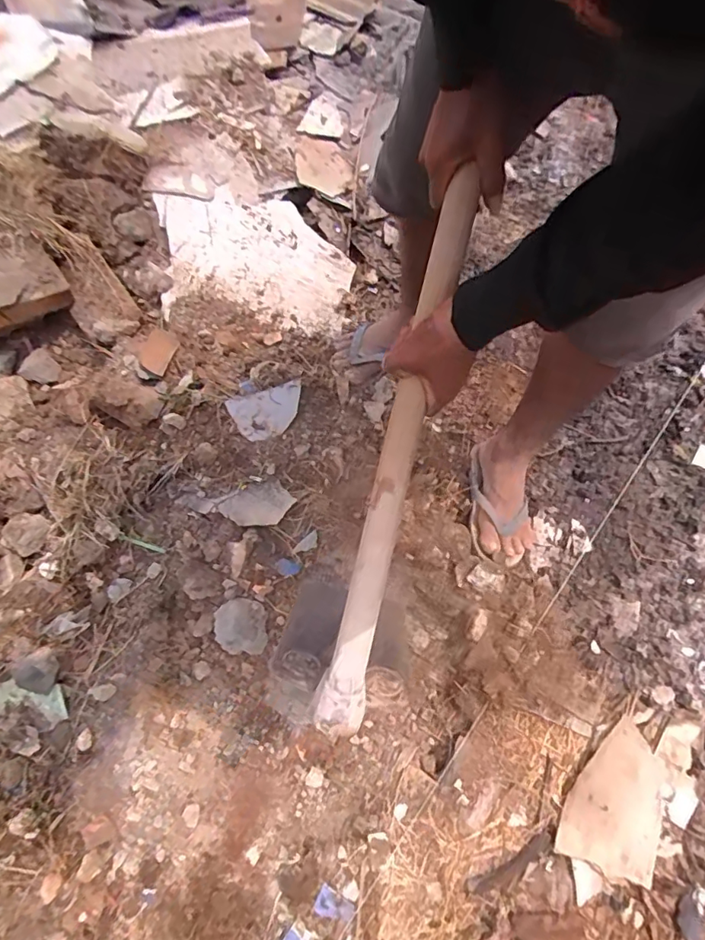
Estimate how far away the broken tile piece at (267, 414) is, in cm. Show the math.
Opposite edges: (227, 411), (301, 390)
Physical size ≈ 14.2 cm
Size in the image = √((301 - 227)² + (411 - 390)²) = 77 px
Focal length ≈ 520 px
Distance from the camera = focal length × physical size / size in the image = 520 × 14.2 / 77 = 95.9 cm
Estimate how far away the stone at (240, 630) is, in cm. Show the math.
Opposite edges: (239, 597), (239, 654)
Physical size ≈ 10.3 cm
Size in the image = 654 - 597 = 57 px
Distance from the camera = focal length × physical size / size in the image = 520 × 10.3 / 57 = 94.0 cm
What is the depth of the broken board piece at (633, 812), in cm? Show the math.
Opposite edges: (688, 720), (608, 880)
Physical size ≈ 27.9 cm
Size in the image = √((688 - 608)² + (880 - 720)²) = 179 px
Distance from the camera = focal length × physical size / size in the image = 520 × 27.9 / 179 = 81.1 cm
